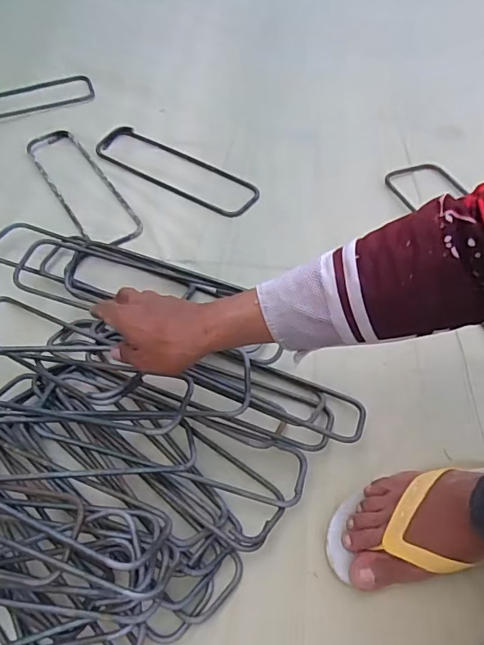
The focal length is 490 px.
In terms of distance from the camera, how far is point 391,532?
18.30 inches

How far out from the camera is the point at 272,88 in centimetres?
121.3

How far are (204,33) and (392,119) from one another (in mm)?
509

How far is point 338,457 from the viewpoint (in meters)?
0.56

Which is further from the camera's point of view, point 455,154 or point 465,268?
point 455,154

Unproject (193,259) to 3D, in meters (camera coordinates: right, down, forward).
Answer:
(-0.072, -0.091, 0.723)

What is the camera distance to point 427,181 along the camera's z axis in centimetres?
83.1

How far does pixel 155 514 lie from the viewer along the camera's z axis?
452mm

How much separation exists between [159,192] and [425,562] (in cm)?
63.1

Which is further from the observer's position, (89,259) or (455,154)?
(455,154)

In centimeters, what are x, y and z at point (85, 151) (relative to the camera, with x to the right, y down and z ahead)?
(-27.5, -29.6, 87.2)

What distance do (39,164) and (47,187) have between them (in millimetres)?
64

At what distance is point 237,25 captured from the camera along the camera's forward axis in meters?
1.22

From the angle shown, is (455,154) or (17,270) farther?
(455,154)

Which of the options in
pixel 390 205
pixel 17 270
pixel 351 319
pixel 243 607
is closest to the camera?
pixel 351 319

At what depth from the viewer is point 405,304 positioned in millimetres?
380

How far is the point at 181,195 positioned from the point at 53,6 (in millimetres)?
929

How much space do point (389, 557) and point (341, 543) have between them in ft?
0.15

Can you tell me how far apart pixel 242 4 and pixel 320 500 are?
1192 millimetres

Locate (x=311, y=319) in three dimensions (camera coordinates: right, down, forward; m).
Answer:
(0.055, -0.002, 0.393)

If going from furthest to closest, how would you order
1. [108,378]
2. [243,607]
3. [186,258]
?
1. [186,258]
2. [108,378]
3. [243,607]

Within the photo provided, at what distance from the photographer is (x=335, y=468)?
0.55 m

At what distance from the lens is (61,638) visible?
393 millimetres
